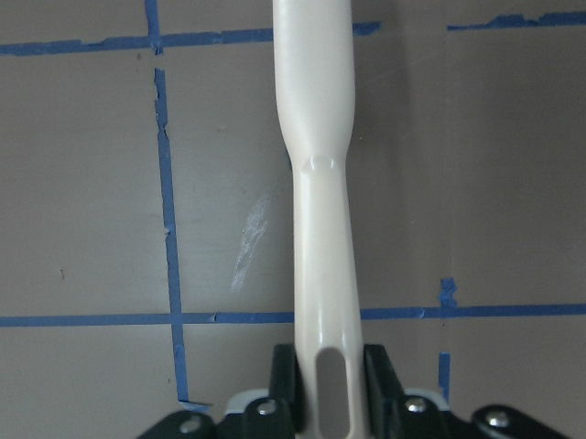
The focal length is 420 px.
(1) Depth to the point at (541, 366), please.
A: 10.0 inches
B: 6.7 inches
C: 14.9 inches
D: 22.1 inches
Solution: C
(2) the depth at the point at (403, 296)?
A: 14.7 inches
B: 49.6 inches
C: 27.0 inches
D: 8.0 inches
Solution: A
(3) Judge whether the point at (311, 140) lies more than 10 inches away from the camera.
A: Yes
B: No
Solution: B
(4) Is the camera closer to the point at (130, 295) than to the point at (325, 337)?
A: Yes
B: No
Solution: B
